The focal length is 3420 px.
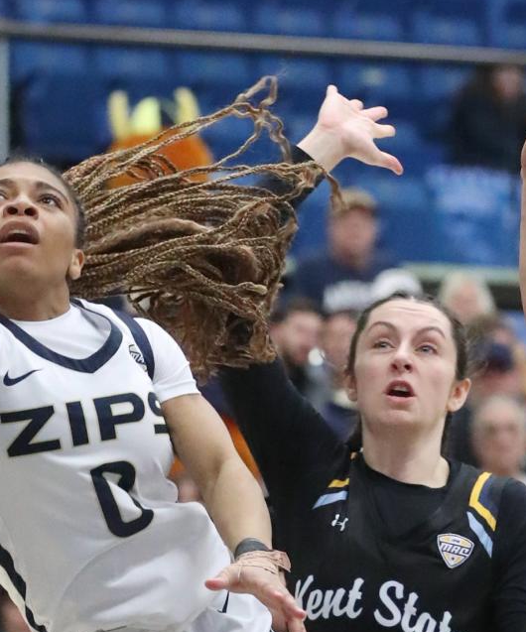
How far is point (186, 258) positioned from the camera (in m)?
6.75

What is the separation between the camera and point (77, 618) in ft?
19.3

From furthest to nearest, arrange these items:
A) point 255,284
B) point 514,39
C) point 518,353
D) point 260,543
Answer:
point 514,39 > point 518,353 > point 255,284 > point 260,543

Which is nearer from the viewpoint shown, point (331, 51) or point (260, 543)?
point (260, 543)

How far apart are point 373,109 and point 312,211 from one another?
20.0ft

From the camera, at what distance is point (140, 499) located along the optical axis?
5.94 metres

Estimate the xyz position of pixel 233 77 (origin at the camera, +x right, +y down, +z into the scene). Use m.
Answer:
(-0.12, -0.96, 13.71)

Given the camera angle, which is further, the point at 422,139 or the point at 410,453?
the point at 422,139

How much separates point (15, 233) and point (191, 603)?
28.2 inches

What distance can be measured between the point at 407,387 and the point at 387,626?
53 cm

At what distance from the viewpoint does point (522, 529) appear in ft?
22.7

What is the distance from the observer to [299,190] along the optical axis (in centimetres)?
714

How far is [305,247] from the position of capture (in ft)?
44.2

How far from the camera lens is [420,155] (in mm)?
14351

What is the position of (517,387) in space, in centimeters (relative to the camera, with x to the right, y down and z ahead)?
(96, 27, 1285)

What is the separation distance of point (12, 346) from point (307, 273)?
7292 millimetres

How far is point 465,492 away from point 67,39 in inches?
269

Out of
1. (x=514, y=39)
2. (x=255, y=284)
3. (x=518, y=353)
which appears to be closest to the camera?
(x=255, y=284)

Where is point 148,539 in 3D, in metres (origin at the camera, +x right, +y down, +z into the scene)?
(-0.20, 0.39, 5.92)

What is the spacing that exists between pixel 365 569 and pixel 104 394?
1.10 meters

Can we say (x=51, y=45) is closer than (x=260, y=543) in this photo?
No

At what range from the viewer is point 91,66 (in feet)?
45.6

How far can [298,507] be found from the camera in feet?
23.5
